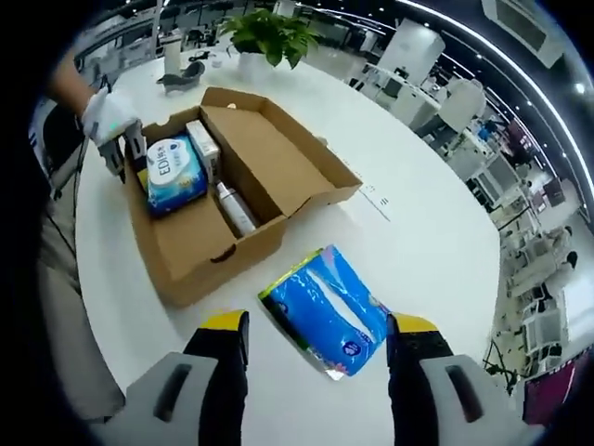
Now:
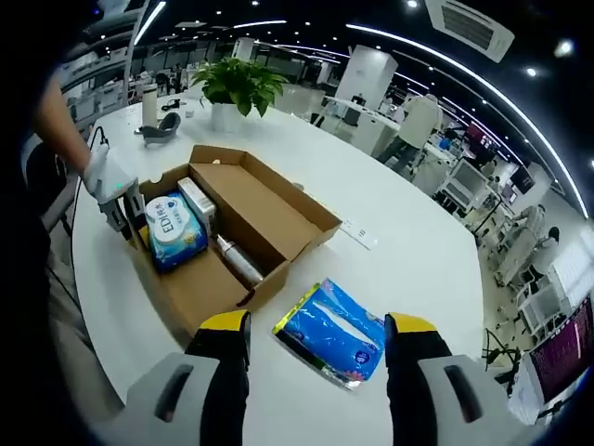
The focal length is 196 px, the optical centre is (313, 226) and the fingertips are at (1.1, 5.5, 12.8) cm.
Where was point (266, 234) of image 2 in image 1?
[266, 183]
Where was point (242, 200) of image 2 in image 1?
[251, 146]
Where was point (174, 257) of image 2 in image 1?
[168, 202]
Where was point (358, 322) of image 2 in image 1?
[357, 305]
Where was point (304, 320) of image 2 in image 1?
[293, 289]
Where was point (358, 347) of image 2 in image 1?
[350, 336]
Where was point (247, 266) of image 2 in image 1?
[243, 217]
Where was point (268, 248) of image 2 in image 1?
[267, 199]
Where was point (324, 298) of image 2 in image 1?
[321, 268]
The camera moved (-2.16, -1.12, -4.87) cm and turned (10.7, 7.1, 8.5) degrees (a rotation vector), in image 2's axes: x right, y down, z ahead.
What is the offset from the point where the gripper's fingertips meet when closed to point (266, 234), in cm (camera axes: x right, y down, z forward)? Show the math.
Match in image 1: (266, 183)
Lens distortion: small
Without the rotation = (266, 183) rotated by (-10.7, -7.1, -8.5) degrees = (237, 229)
Disparity in x = 237 - 266 = -29 px
Pixels from centre = 237 - 313 = -76 px
Depth = (focal length * move right - pixels from centre * move ahead) / disparity = (196 * (-2.16) - (-76) * (-4.87)) / (-29) = (-423.36 - 370.12) / (-29) = -793.48 / (-29) = 27.4 cm
Right of the camera = (x - centre x) * depth / focal length = (266 - 313) * 27.4 / 196 = -6.6 cm
Down from the camera = (y - centre y) * depth / focal length = (234 - 226) * 27.4 / 196 = 1.1 cm
Offset = (right, down, depth) - fingertips = (-6.6, 1.1, 27.4) - (1.1, 5.5, 12.8) = (-7.7, -4.4, 14.6) cm
Between the fingers? no
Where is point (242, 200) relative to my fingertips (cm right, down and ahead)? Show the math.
Match in image 1: (251, 146)
Lens distortion: too large to triangulate
Depth ≈ 31.5 cm
Right of the camera ≈ -11.9 cm
Down from the camera ≈ -4.5 cm
Offset = (right, down, depth) - fingertips = (-11.9, -4.5, 31.5) - (1.1, 5.5, 12.8) = (-13.0, -10.0, 18.7) cm
Between the fingers? no
